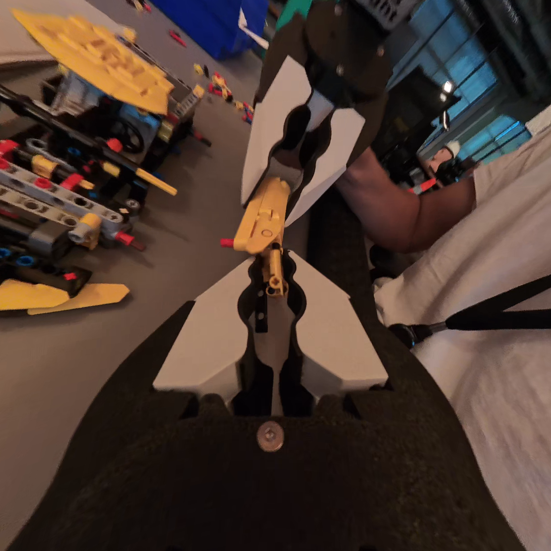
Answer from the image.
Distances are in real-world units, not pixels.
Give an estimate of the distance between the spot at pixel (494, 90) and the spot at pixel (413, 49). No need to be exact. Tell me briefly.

About 184 cm.

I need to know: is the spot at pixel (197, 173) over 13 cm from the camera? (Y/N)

Y

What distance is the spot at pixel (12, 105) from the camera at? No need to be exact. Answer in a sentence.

The camera is 11 cm from the spot at pixel (12, 105).

